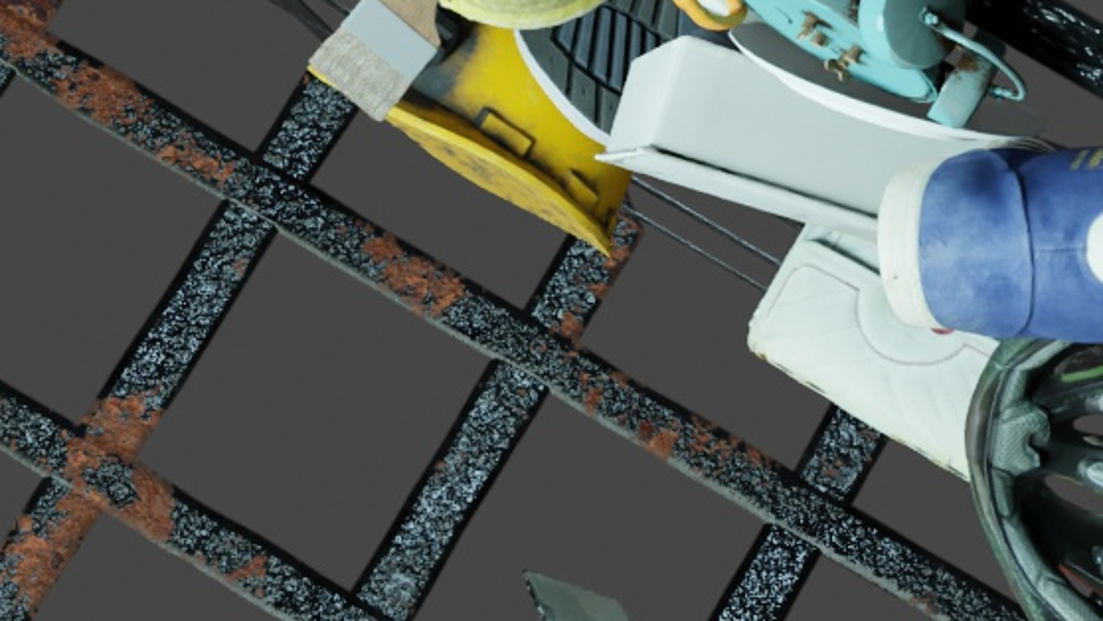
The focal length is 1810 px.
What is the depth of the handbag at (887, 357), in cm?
123.4
